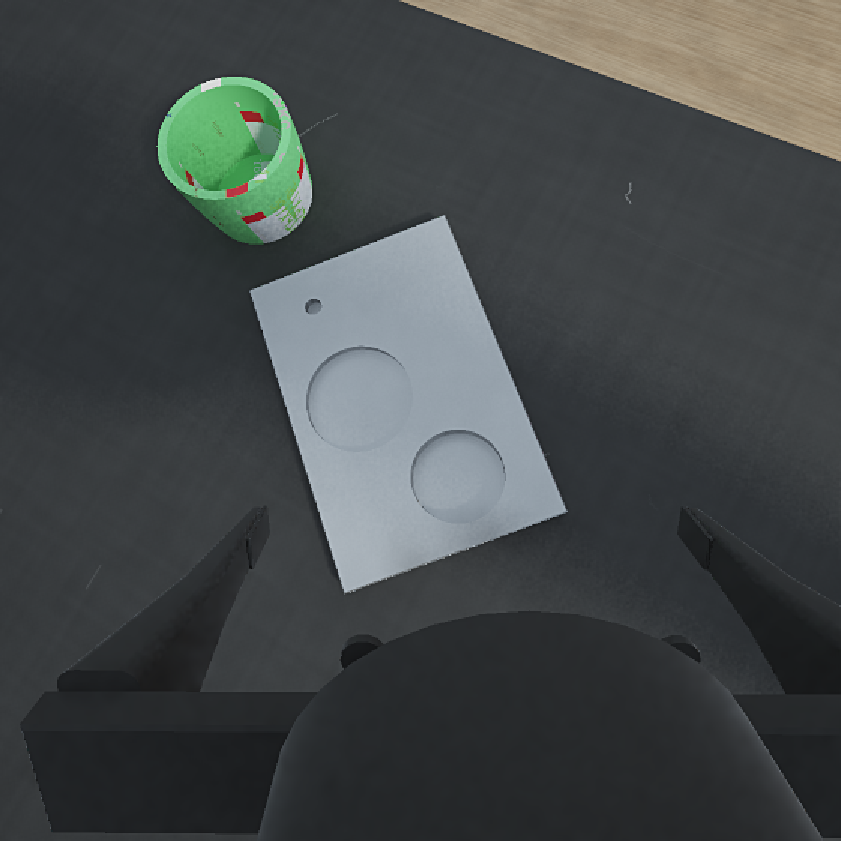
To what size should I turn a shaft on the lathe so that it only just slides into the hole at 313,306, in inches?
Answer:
around 0.3 inches
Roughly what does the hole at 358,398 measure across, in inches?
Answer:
around 1.8 inches
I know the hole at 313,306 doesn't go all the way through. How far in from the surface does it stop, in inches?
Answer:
around 0.2 inches
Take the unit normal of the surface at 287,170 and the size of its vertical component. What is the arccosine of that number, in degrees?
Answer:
around 88°
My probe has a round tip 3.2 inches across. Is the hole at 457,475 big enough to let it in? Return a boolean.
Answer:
false
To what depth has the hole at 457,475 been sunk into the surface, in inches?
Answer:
around 0.3 inches
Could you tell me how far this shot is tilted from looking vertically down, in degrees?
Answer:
around 14°
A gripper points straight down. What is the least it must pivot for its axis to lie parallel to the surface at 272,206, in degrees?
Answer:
around 4°
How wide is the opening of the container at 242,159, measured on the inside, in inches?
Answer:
around 2.0 inches
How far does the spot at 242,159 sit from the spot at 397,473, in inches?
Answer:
around 6.9 inches
